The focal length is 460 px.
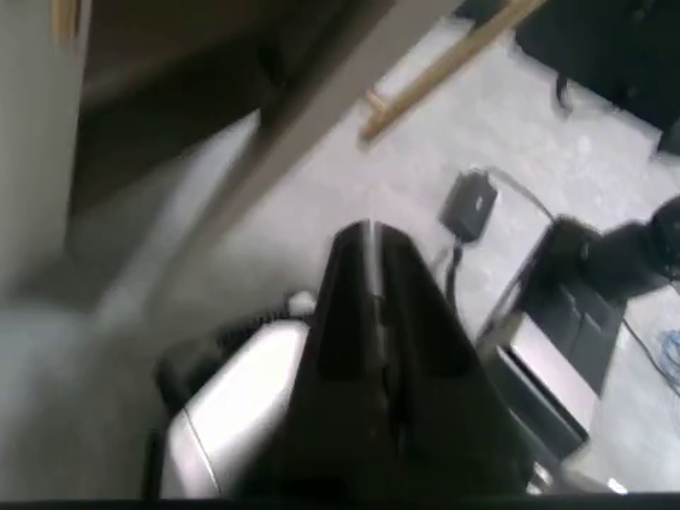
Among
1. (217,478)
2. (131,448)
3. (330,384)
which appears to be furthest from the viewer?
(131,448)

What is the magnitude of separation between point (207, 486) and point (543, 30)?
0.487m

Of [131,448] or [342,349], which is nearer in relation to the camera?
[342,349]

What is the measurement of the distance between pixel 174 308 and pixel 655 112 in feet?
2.176

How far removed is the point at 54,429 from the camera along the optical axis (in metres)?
0.601

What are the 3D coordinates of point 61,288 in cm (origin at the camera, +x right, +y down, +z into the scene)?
(-38.6, 4.6, 63.7)

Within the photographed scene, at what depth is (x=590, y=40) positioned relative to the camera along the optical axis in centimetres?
24.6

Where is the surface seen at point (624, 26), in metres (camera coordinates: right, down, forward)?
(0.144, -0.116, 0.234)

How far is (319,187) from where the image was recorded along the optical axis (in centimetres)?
88.9

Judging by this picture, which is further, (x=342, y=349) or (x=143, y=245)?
(x=143, y=245)

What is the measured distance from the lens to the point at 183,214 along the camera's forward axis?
75.5 cm

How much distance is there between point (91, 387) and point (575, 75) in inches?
26.46

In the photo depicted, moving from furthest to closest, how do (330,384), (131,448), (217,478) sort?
(131,448) → (217,478) → (330,384)

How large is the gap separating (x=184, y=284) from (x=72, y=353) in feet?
0.611

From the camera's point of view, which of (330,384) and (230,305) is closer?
(330,384)

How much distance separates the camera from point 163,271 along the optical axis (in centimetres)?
72.2

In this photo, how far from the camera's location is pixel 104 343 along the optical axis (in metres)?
0.657

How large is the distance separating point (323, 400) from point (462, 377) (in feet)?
0.082

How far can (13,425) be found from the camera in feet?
1.893

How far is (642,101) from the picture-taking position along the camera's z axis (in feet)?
0.811

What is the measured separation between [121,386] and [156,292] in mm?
144

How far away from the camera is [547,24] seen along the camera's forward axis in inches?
9.94

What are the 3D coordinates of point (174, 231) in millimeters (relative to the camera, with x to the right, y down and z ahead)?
(-265, -37, 741)
